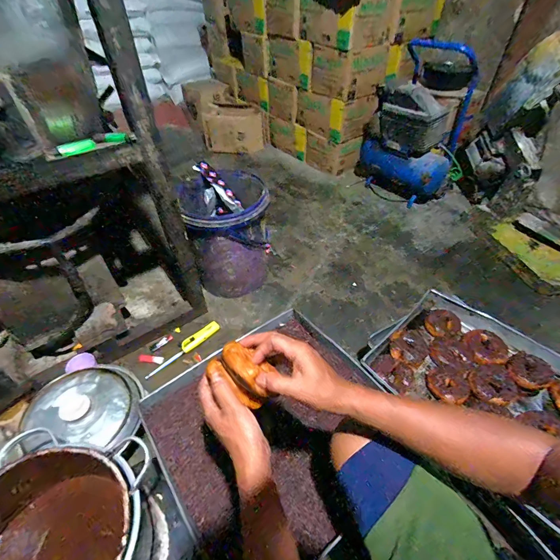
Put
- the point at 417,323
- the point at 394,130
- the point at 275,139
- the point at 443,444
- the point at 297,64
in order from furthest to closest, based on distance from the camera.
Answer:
the point at 275,139
the point at 297,64
the point at 394,130
the point at 417,323
the point at 443,444

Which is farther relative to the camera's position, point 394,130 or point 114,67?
point 394,130

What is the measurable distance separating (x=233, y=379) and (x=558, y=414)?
780 millimetres

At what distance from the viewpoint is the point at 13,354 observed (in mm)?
982

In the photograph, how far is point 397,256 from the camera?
1.336m

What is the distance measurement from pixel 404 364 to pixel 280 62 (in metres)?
1.900

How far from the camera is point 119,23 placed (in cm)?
56.0

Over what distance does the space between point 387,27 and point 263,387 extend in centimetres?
191.6

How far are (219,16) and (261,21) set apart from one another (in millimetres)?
622

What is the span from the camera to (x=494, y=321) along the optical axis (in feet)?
2.779

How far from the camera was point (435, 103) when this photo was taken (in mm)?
1541

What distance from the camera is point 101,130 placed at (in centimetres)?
72.6

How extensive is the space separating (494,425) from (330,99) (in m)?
1.820

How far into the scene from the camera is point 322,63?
1.659 meters

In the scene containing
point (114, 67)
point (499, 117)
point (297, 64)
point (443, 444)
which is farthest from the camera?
point (297, 64)

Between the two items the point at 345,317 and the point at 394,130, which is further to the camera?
the point at 394,130

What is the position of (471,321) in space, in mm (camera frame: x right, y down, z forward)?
(538, 117, 878)

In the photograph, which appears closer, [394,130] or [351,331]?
[351,331]

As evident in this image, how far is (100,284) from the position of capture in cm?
96.7

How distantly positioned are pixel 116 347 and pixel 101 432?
0.338 m

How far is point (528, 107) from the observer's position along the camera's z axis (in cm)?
127.1

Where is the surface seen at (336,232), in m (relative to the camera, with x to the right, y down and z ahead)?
(0.278, -0.236, 1.550)

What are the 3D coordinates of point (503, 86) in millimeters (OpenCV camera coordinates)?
(908, -783, 1269)
